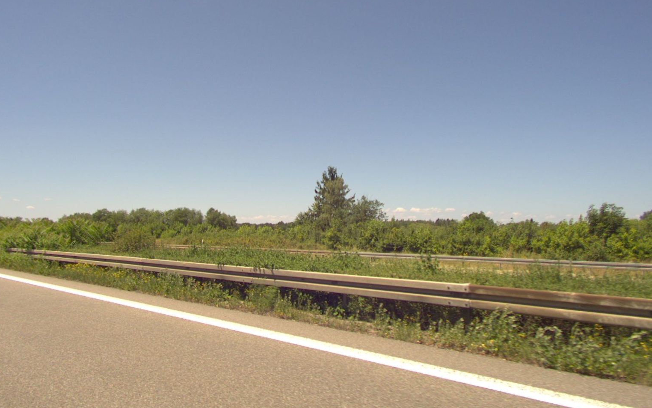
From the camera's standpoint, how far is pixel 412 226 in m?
35.1

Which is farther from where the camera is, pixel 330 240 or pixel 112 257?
pixel 330 240

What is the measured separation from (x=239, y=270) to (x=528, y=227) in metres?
28.9

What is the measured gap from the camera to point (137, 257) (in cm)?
1122

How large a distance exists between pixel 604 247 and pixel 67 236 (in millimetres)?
29715

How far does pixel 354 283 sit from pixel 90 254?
32.6ft

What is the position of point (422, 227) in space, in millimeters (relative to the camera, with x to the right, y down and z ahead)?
(7947, 1960, 36617)

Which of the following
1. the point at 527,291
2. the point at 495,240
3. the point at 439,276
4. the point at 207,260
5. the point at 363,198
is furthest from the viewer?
the point at 363,198

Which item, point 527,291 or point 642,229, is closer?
point 527,291

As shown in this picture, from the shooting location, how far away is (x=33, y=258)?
1445cm

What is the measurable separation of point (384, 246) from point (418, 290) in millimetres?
29979

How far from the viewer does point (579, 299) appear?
4914 mm

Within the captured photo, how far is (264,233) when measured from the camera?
153 feet

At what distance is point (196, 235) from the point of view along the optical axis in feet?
165

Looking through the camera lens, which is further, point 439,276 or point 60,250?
point 60,250

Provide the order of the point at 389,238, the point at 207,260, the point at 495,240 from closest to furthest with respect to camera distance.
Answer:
the point at 207,260 → the point at 495,240 → the point at 389,238

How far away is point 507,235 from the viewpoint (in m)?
32.0

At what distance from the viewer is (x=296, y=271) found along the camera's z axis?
7.79m

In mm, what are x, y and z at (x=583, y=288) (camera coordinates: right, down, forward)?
(2957, 960, 5199)

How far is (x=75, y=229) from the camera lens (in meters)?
16.3

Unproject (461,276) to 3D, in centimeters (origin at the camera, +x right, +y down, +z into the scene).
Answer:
(206, 108, 673)

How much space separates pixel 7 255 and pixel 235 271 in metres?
13.7

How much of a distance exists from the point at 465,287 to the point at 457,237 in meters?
29.0
